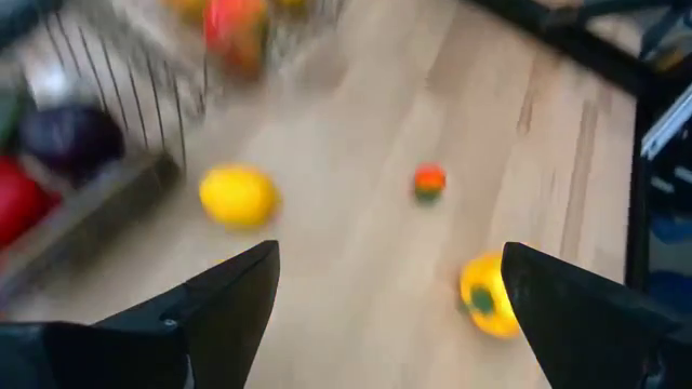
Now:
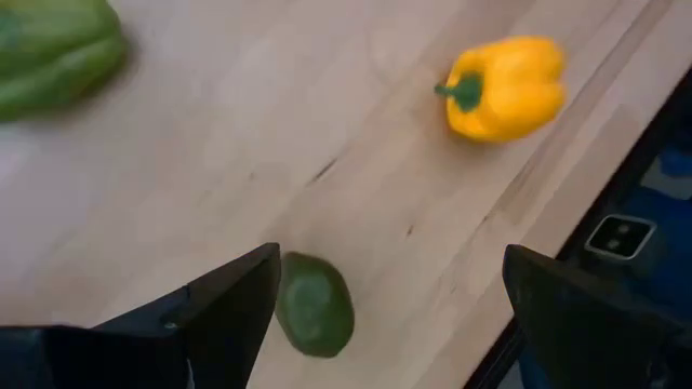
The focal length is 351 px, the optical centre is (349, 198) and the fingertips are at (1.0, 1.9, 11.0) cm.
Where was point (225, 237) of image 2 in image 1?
out of view
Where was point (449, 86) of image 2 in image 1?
[466, 302]
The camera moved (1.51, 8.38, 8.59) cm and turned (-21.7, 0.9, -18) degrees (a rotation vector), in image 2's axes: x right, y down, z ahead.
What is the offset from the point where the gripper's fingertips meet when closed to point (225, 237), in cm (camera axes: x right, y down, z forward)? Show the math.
Same point in image 1: out of view, so can't triangulate
Estimated depth ≈ 25.2 cm
Right of the camera = (x − centre x) × depth ÷ focal length = (225 − 349) × 25.2 ÷ 351 = -8.9 cm
Down from the camera = (y − centre y) × depth ÷ focal length = (237 − 198) × 25.2 ÷ 351 = 2.8 cm
From the fingertips = (right, down, depth) − fingertips = (-8.9, 2.8, 25.2) − (1.0, 1.9, 11.0) = (-9.9, 0.9, 14.2) cm
Between the fingers? no
